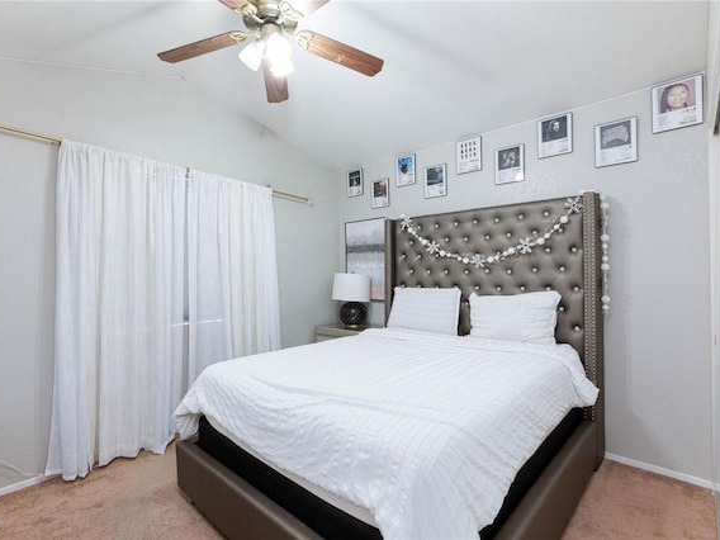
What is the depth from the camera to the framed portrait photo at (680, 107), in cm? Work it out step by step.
Opposite edges: (702, 74), (653, 133)
Real size parallel to the image plane: about 42.8 cm
Size in pixels = sqrt((702 - 653)^2 + (133 - 74)^2) = 77 px
Focal length: about 360 px
Distance from the camera = focal length * real size / size in pixels = 360 * 42.8 / 77 = 200.1 cm
